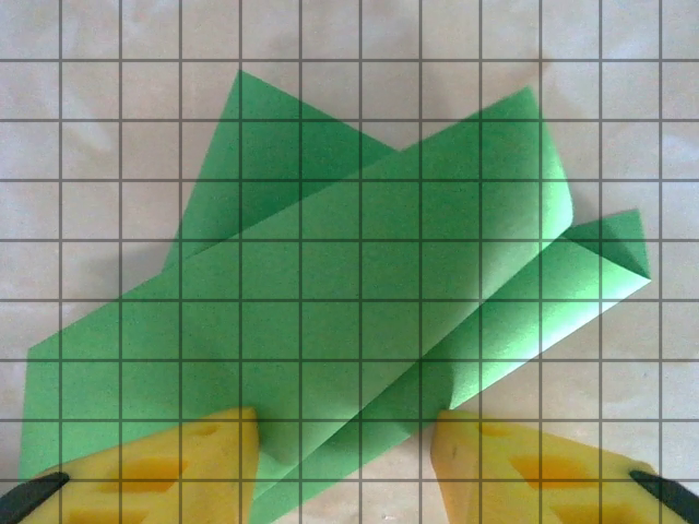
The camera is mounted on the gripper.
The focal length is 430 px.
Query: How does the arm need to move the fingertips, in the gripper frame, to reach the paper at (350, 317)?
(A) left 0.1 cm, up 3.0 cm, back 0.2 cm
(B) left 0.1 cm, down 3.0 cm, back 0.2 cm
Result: (A) left 0.1 cm, up 3.0 cm, back 0.2 cm
